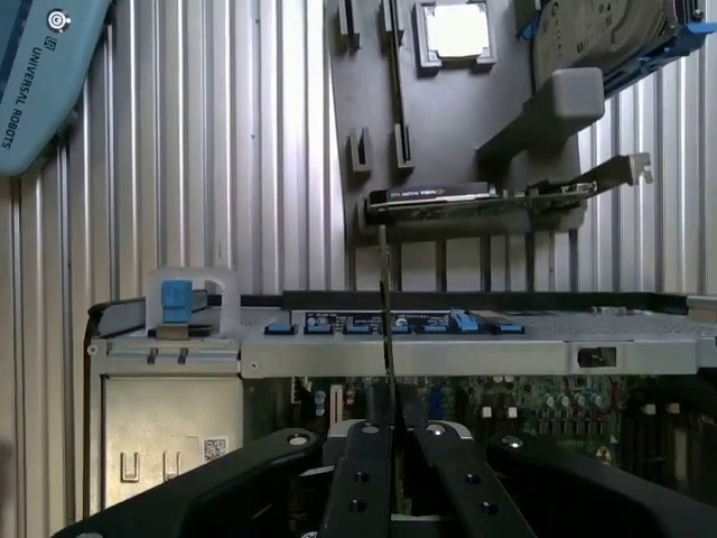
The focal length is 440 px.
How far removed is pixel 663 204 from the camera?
399mm

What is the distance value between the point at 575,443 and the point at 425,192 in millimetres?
252

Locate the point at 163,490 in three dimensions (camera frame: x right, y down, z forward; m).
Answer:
(-0.036, 0.040, 0.081)

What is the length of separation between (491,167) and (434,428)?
1.014 ft

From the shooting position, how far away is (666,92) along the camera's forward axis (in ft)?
1.303

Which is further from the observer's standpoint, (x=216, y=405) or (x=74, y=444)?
(x=74, y=444)

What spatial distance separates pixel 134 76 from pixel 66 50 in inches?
2.01

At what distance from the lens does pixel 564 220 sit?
1.250 ft

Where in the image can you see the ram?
(387, 325)

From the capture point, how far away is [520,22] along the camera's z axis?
1.214 feet

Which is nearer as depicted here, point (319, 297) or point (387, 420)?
point (387, 420)

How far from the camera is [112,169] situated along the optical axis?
371 millimetres

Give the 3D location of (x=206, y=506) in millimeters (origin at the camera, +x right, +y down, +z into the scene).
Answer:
(-28, 42, 80)

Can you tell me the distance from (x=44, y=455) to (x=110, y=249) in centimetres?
18.0

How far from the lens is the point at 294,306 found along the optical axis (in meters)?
0.367

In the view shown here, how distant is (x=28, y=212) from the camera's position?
0.366 m

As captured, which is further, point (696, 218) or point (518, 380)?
point (696, 218)

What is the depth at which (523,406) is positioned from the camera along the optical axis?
37.0 cm
